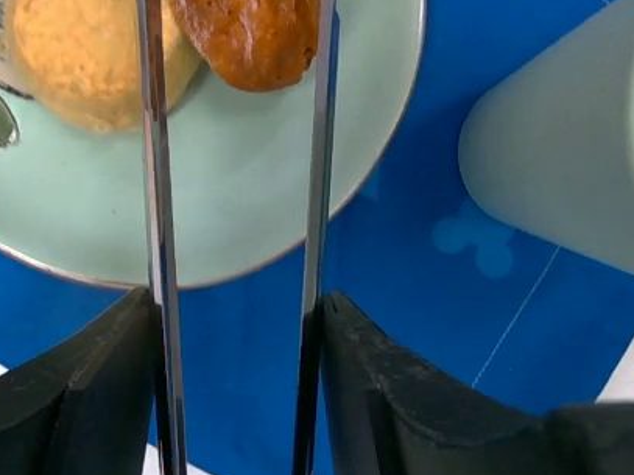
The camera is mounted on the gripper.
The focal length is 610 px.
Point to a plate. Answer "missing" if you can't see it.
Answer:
(229, 204)
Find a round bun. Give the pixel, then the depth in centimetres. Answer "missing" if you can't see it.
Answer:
(81, 28), 17.9 cm
